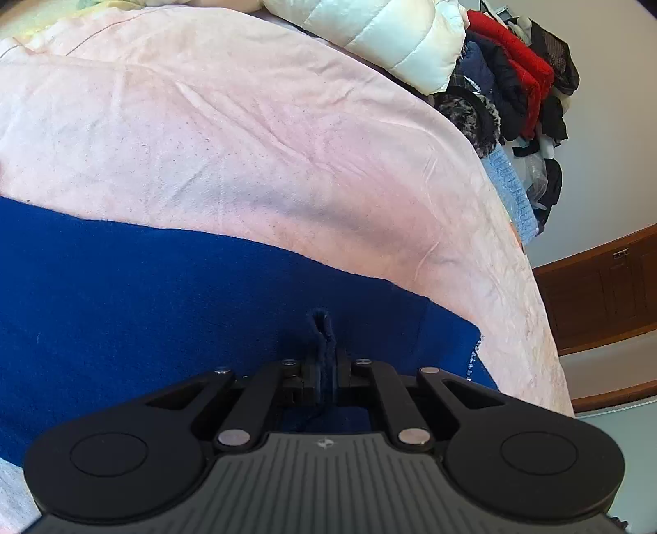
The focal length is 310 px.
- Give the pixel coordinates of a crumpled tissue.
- Crumpled tissue not visible.
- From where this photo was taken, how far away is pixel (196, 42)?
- 189 mm.
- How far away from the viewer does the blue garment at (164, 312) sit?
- 124 mm.
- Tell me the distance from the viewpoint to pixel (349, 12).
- 250 mm.
